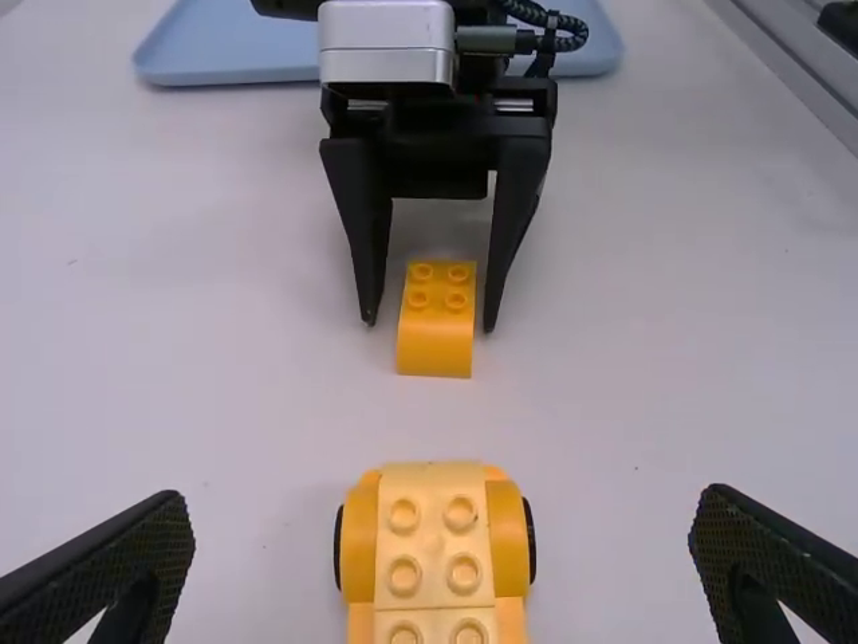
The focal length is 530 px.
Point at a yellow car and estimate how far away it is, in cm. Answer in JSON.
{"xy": [433, 537], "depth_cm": 14.4}
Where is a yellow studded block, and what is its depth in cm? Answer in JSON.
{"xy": [439, 298], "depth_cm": 22.3}
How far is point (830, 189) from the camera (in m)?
0.305
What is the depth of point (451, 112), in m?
0.212
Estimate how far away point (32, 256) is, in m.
0.276
